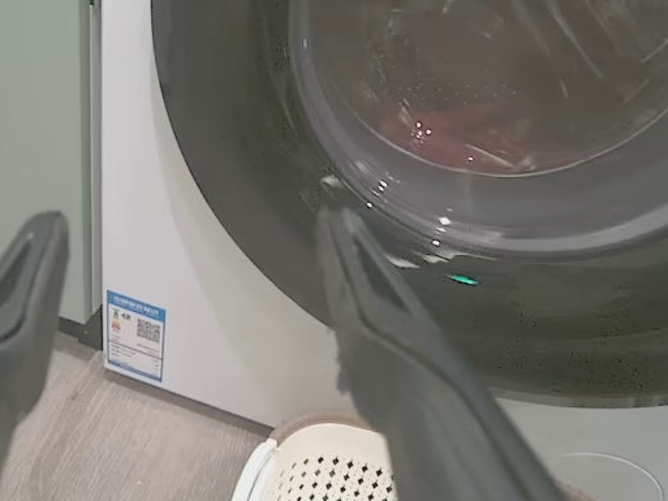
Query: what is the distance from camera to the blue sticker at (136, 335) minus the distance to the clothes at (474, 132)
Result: 18.3 centimetres
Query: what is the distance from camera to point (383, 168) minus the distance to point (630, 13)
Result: 10.3 centimetres
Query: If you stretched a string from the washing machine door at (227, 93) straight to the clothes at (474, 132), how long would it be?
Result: 18.6 centimetres
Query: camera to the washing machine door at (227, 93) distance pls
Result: 46.0 centimetres
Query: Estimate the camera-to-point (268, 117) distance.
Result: 48.1 centimetres
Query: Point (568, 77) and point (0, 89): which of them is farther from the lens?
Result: point (0, 89)
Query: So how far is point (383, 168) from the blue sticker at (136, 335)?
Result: 33.2 centimetres
